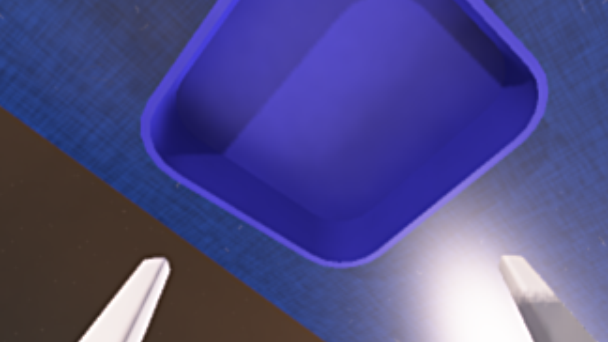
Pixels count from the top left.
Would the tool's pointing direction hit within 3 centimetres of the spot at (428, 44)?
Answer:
No.
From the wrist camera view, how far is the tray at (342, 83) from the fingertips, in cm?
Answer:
16.7 centimetres.
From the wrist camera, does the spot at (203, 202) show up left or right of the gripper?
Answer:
Left.
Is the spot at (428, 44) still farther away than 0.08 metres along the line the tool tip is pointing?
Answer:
Yes.
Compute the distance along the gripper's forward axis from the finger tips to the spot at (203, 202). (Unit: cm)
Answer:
16.7 centimetres.
